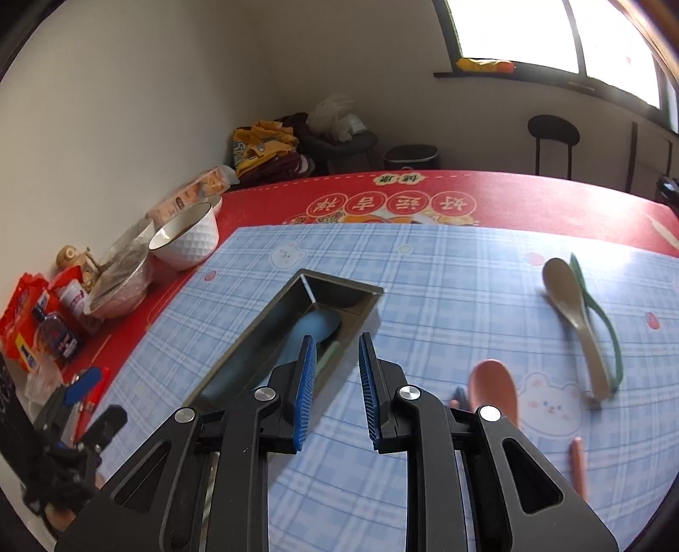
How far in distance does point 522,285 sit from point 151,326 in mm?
503

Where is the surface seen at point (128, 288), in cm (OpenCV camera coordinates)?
(-35.3, 1.1, 34.6)

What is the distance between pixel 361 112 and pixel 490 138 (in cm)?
59.7

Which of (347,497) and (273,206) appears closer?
(347,497)

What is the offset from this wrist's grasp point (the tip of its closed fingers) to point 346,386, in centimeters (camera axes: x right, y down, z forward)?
(0.8, 4.8, 7.3)

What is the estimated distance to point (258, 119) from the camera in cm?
99.5

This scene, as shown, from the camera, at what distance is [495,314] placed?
207 millimetres

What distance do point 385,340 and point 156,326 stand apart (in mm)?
341

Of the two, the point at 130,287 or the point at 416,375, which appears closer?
the point at 416,375

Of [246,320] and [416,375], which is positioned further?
[246,320]

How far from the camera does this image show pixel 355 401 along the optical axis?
0.624 ft

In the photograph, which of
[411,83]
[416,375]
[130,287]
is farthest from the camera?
[411,83]

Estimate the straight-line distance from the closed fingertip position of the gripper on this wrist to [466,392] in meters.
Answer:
0.110

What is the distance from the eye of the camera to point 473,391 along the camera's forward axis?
0.498 ft

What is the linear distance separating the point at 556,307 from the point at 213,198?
0.722 m

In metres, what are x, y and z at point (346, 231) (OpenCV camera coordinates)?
(0.016, -0.072, 0.371)

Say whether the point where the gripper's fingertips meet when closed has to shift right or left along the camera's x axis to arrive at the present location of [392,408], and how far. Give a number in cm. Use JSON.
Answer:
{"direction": "right", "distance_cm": 1.7}

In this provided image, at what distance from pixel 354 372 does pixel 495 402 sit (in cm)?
11.6

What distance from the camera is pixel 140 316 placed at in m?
0.370

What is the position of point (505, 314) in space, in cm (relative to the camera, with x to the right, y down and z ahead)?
(15.7, 2.9, 20.3)

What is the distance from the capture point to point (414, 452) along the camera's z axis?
56mm

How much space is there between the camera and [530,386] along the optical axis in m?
0.149

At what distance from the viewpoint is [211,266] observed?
0.414 m

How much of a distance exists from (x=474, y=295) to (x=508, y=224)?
0.144 meters

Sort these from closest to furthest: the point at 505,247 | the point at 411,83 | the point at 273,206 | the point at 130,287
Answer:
the point at 505,247 → the point at 130,287 → the point at 273,206 → the point at 411,83

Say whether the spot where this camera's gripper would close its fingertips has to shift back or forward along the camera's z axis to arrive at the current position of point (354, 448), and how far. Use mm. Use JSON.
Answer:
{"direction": "forward", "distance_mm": 32}

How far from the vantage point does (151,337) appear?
12.54 inches
